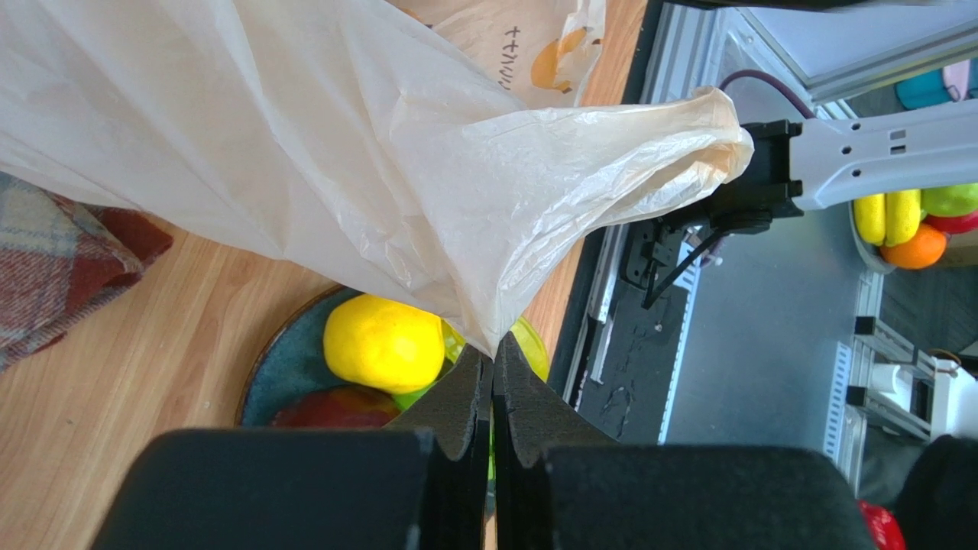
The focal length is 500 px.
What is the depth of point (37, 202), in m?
0.235
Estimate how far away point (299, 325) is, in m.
0.307
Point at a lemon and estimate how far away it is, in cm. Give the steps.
Pixel: (382, 334)
Edges: (324, 328), (442, 361)
Size in pixels = √((442 − 324)² + (361 − 328)²) = 123 px
Real size ≈ 7.3 cm
Distance from the camera = focal length × real size ÷ size in pixels = 500 × 7.3 ÷ 123 = 29.7 cm
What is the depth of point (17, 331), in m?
0.228
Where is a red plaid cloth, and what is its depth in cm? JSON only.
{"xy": [79, 250], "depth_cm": 23.7}
